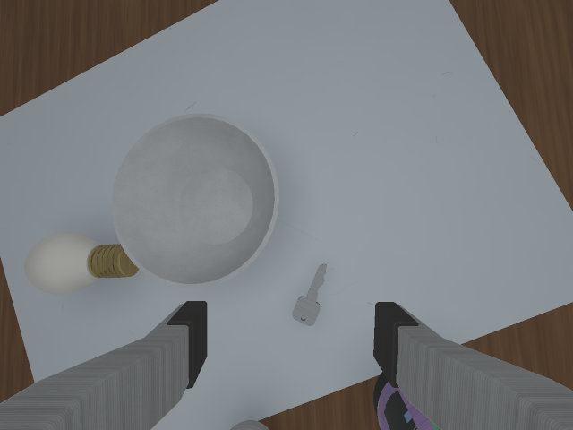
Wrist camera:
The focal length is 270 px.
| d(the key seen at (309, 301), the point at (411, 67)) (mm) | 202 |
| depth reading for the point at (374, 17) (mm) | 220 |
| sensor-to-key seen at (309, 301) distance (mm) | 204 |
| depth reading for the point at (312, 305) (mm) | 203 |
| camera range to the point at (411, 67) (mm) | 213 |
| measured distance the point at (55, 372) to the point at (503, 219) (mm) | 385 |
